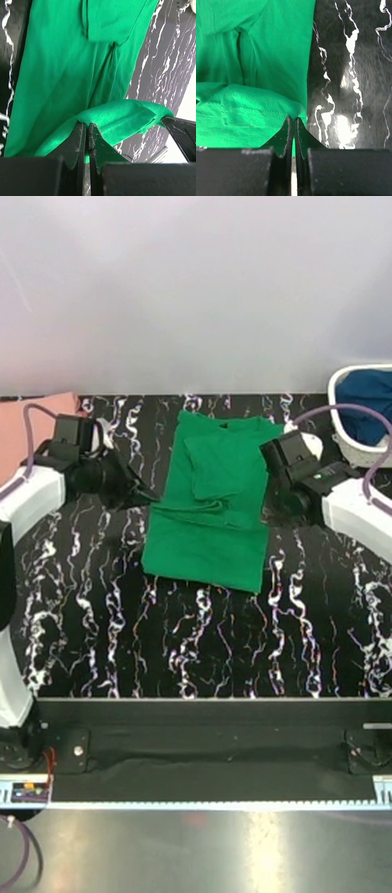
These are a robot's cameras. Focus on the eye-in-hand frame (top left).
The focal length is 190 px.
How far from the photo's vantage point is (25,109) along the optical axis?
0.686 ft

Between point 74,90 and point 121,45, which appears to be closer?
point 74,90

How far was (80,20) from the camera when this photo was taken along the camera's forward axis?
8.48 inches

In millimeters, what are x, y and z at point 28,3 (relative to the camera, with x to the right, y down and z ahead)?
(-65, -88, 174)

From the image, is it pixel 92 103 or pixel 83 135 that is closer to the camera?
pixel 83 135

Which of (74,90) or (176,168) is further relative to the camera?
(74,90)

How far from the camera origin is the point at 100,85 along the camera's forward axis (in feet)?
0.920

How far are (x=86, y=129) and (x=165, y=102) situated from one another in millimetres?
518

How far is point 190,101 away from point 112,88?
0.565 meters

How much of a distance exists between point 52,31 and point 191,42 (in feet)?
1.629

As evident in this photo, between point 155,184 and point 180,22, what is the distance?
49.1 cm

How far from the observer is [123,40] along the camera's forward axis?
274mm

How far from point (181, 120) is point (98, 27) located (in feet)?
0.630

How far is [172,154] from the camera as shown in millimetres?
873

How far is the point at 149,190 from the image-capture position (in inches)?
1.22

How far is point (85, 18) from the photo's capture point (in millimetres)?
216

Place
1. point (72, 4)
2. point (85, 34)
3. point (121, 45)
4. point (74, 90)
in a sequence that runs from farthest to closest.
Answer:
1. point (121, 45)
2. point (74, 90)
3. point (85, 34)
4. point (72, 4)

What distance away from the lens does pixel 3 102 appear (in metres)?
0.192

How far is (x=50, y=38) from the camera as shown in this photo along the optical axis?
19.8 centimetres

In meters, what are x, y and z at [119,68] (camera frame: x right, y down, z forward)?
(0.035, -0.047, 0.311)

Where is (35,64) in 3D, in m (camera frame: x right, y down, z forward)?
(-0.065, -0.034, 0.196)

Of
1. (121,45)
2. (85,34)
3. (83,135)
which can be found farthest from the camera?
(121,45)

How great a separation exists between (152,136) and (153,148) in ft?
0.292
